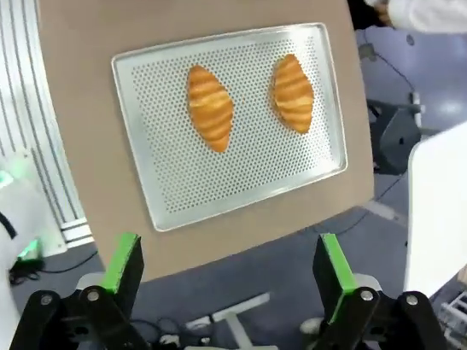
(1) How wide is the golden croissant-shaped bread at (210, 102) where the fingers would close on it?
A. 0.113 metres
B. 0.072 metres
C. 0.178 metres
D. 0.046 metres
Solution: B
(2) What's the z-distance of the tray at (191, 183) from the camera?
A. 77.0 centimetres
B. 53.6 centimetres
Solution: B
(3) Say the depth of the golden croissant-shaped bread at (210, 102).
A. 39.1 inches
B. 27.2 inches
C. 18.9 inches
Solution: C
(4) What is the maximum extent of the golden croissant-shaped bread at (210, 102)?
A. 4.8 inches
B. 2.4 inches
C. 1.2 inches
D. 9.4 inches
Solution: A
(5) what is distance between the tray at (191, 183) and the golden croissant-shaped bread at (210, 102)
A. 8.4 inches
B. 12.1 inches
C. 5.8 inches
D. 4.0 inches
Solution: C
